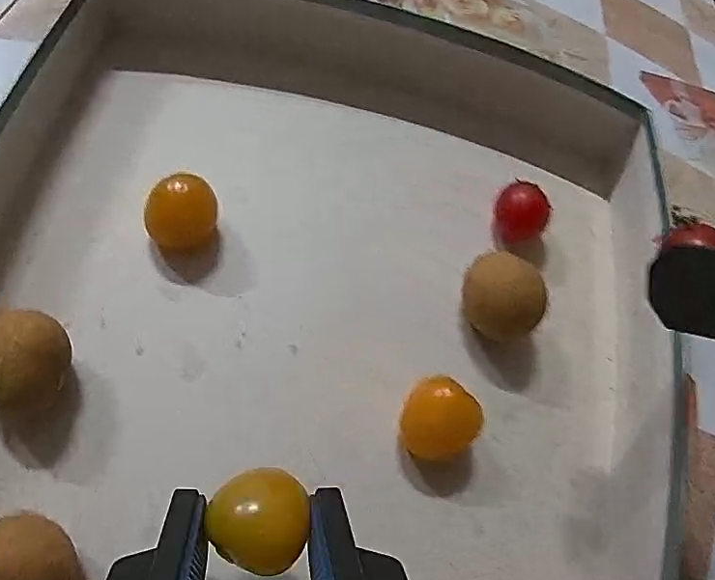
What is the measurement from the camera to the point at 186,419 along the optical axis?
0.148 m

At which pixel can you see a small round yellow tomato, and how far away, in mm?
(257, 521), 103 mm

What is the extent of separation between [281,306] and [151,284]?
0.124ft

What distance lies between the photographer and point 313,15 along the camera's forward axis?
194 mm

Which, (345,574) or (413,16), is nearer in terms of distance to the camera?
(345,574)

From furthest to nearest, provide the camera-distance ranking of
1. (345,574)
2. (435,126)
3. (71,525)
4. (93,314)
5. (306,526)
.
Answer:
1. (435,126)
2. (93,314)
3. (71,525)
4. (306,526)
5. (345,574)

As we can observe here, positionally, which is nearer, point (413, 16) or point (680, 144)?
point (413, 16)

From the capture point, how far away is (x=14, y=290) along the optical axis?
153 millimetres

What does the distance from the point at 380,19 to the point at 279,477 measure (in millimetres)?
156

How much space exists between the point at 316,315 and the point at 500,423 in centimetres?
6.3

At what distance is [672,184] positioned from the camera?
239 mm

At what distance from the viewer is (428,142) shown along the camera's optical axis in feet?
0.685

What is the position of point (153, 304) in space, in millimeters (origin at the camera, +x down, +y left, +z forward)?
(4, 57, 160)

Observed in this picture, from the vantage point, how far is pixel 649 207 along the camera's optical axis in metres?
0.192

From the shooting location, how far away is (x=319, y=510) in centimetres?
10.8

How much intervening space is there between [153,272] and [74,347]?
0.103ft

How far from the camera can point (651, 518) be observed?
14.6cm

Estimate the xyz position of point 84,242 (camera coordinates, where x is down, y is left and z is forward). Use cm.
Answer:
(-1.5, 8.0, 16.3)
